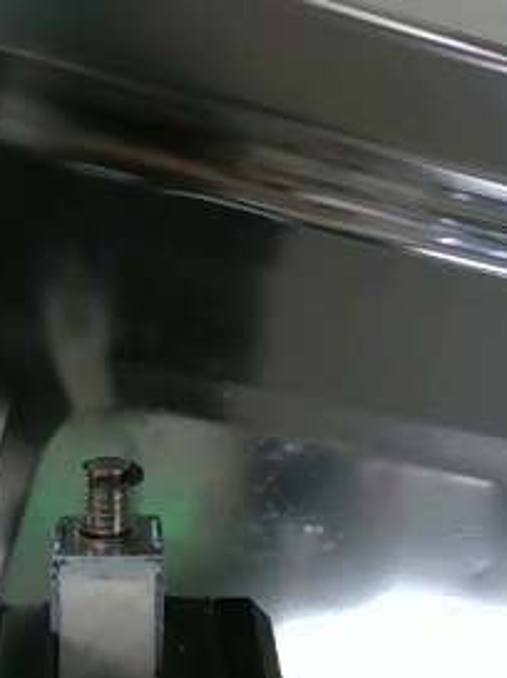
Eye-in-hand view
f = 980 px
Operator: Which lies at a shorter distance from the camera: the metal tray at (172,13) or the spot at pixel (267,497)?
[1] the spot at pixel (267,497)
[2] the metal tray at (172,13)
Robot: 2
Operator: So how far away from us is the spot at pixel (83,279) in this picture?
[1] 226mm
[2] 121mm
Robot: 2
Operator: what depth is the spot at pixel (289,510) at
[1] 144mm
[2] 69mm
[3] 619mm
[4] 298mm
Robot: 1
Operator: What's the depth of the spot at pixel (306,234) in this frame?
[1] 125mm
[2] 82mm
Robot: 1
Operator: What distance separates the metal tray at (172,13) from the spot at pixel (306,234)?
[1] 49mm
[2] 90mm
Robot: 1
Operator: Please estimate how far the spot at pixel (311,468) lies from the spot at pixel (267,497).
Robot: 7mm.
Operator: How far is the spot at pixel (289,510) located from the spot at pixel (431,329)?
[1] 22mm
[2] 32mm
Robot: 2
